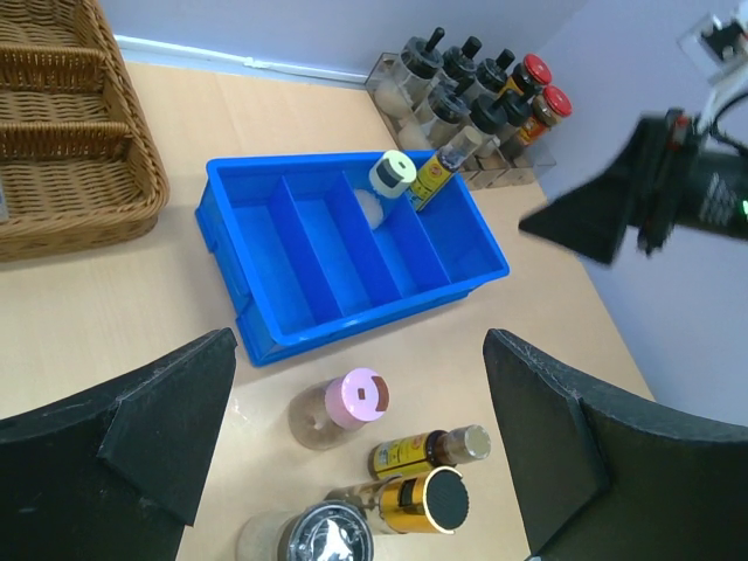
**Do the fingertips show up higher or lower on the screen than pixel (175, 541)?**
In the photo, the fingertips appear higher than pixel (175, 541).

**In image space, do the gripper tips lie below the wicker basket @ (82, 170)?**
Yes.

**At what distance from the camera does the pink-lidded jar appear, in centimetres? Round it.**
The camera is 39cm from the pink-lidded jar.

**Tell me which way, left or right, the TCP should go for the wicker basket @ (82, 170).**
Easy: left.

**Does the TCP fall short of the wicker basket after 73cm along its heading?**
No

